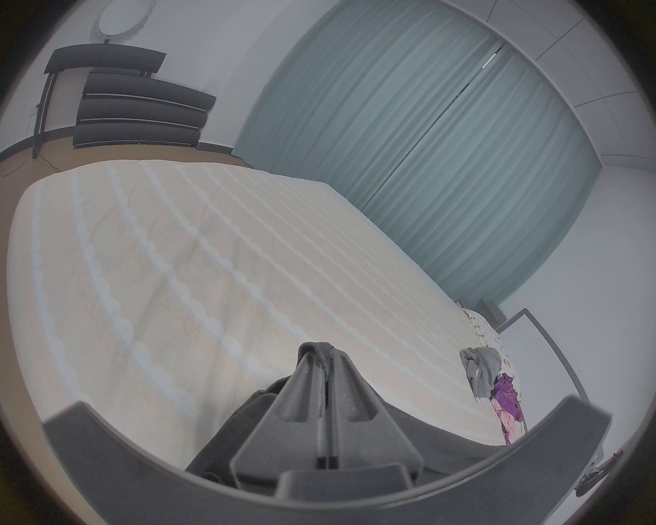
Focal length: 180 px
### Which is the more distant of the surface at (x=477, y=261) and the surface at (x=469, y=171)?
the surface at (x=477, y=261)

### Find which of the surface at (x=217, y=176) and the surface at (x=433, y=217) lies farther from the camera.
the surface at (x=433, y=217)

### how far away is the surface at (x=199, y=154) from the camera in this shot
4.3 ft

